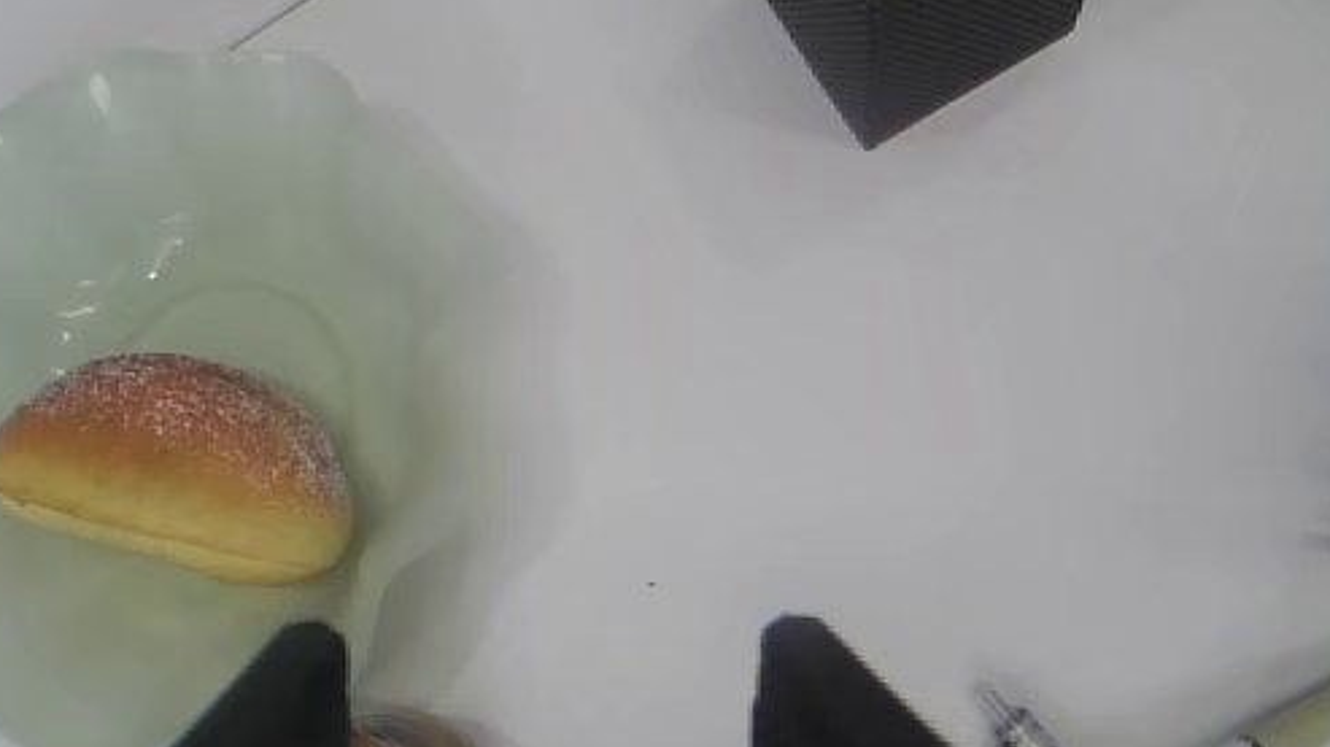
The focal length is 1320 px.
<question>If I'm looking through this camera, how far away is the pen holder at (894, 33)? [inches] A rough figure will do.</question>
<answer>Roughly 13 inches.</answer>
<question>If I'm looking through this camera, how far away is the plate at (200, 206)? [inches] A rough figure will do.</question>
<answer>Roughly 18 inches.</answer>
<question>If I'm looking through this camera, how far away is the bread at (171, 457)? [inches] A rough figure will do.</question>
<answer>Roughly 15 inches.</answer>
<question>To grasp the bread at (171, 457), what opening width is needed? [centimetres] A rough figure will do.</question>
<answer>About 6 centimetres, judging by the image.</answer>
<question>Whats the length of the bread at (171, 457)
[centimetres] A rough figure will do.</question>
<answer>close to 11 centimetres</answer>
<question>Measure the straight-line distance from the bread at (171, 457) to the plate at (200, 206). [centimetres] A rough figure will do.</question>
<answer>11 centimetres or so.</answer>
